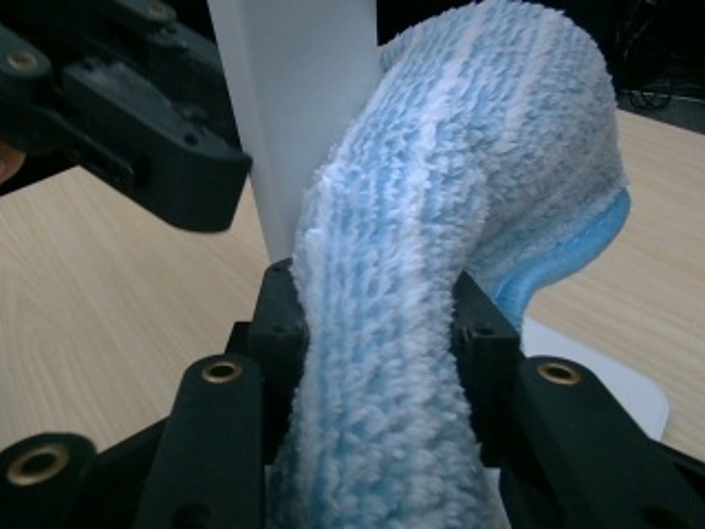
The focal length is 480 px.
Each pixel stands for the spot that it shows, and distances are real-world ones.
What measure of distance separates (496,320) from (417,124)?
0.036m

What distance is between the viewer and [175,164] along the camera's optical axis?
0.301ft

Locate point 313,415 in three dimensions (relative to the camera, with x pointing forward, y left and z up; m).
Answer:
(0.070, 0.006, -0.022)

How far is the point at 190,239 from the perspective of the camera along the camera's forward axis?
36.0 centimetres

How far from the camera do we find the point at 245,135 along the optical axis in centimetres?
8.2

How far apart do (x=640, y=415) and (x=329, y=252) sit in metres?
0.238

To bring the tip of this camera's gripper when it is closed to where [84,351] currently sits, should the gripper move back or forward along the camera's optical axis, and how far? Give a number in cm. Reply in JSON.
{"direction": "forward", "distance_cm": 17.1}

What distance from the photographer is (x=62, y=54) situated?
0.128m

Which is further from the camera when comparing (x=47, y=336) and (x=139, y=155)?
(x=47, y=336)

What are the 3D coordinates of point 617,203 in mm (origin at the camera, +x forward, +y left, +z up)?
(113, -60, 14)

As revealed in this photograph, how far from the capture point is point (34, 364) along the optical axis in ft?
0.909

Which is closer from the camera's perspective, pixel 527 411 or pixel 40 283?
pixel 527 411

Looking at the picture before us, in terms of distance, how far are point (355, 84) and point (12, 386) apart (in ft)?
0.943

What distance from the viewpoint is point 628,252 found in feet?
1.104

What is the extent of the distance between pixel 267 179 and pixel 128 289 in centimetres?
27.7

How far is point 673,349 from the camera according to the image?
0.279 m

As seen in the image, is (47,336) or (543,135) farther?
(47,336)

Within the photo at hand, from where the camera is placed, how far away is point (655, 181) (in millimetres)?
396

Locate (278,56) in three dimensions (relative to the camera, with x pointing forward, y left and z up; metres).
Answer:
(0.076, 0.012, 0.033)

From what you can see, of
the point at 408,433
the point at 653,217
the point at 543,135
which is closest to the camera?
the point at 408,433

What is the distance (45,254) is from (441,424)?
38.0 cm

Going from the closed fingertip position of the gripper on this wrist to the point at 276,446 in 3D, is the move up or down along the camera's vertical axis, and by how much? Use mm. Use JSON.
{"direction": "down", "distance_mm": 22}

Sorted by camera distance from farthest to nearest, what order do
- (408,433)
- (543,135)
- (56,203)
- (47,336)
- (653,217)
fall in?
(56,203) → (653,217) → (47,336) → (543,135) → (408,433)

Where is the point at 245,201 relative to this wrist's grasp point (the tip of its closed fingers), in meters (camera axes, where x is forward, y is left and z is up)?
(0.285, 0.091, 0.059)

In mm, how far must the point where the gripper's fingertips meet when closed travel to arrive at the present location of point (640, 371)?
225

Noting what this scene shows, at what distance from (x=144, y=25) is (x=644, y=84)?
2.190m

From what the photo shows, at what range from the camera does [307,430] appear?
0.229 ft
